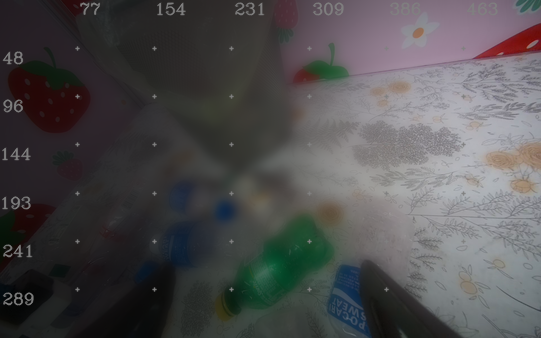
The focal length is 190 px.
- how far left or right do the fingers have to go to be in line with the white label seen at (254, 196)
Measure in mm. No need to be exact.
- 15 mm to the left
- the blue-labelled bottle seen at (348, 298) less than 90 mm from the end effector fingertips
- No
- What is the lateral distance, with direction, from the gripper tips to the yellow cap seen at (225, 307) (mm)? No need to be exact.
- 49 mm to the left
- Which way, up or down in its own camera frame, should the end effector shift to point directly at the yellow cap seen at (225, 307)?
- Down
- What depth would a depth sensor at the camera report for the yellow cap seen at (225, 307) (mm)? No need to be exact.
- Roughly 232 mm
